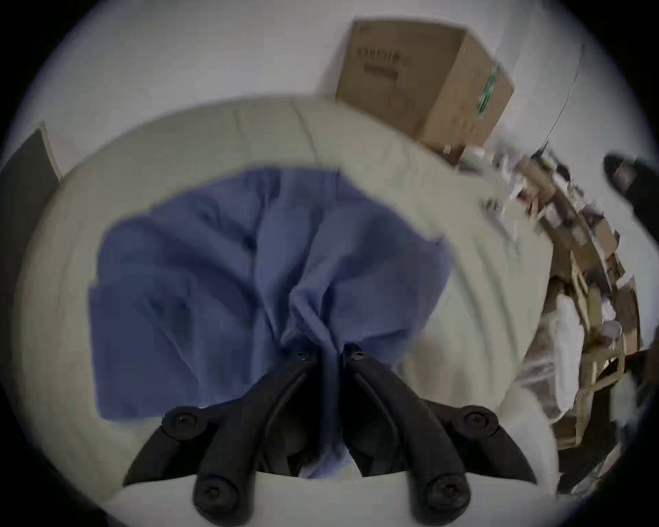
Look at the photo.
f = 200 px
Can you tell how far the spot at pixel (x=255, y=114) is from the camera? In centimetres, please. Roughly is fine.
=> 38cm
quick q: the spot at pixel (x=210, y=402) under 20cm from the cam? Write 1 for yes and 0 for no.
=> 1
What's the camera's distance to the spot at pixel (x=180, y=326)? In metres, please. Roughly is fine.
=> 0.12m
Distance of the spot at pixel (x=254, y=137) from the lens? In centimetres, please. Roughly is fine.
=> 30cm
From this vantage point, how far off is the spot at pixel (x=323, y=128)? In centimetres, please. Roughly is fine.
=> 37cm
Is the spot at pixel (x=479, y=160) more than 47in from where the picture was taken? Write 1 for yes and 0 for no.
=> 0
